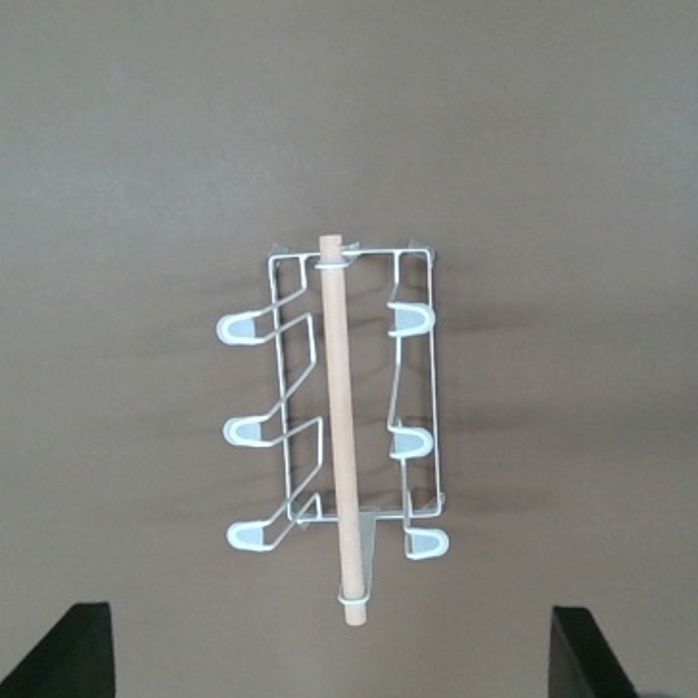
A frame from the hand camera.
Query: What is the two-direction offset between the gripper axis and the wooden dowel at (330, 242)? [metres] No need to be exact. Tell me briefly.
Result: You'd move 0.02 metres to the left and 0.11 metres up.
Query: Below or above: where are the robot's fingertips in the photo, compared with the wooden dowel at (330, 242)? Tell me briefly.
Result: The robot's fingertips appear below the wooden dowel at (330, 242) in the photo.
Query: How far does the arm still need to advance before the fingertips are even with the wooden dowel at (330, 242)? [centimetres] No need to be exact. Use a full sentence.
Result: Measured along the approach axis, the fingertips are short of the wooden dowel at (330, 242) by 29 centimetres.
